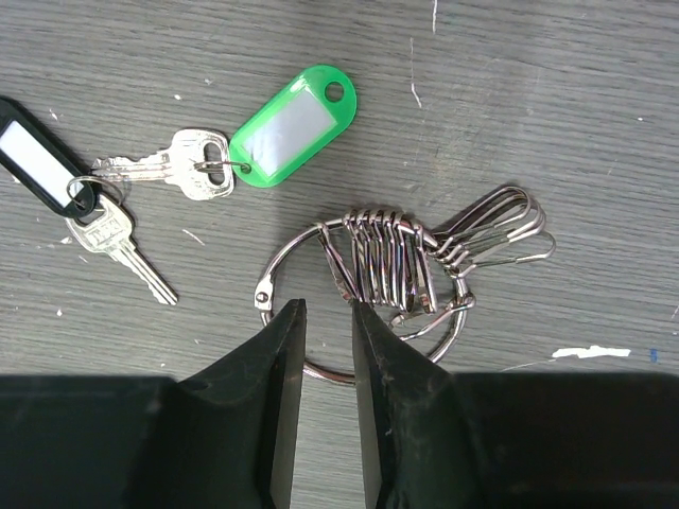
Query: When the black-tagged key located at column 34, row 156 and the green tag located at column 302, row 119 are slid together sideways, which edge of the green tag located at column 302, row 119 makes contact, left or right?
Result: left
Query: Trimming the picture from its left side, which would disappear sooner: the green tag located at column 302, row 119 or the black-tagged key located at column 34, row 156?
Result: the black-tagged key
